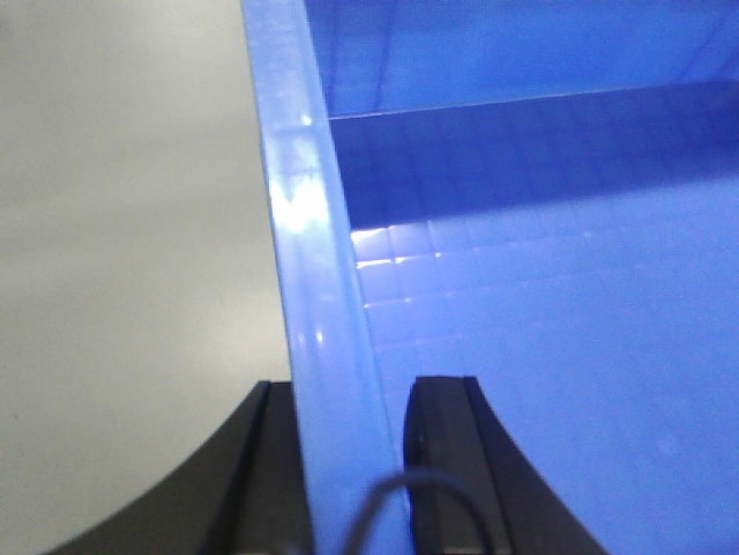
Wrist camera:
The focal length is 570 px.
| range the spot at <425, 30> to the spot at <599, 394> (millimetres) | 190 |
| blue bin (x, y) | <531, 348> |
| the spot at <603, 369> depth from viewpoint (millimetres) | 268 |
